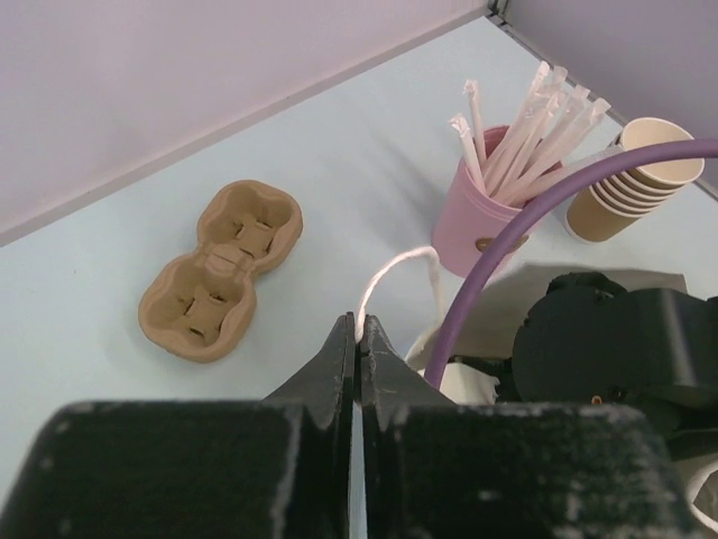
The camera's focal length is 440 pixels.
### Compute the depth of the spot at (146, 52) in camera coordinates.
Measured from the camera, the spot at (146, 52) is 49.3 centimeters away.

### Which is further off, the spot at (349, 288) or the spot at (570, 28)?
Given the spot at (349, 288) and the spot at (570, 28), the farther one from the lens is the spot at (570, 28).

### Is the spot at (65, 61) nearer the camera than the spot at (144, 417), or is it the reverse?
Weighing the spot at (65, 61) against the spot at (144, 417) for camera distance, the nearer is the spot at (144, 417).

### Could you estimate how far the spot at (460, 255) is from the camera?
Judging by eye, the spot at (460, 255) is 51.3 centimeters from the camera.

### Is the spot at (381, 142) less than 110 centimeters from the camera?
Yes

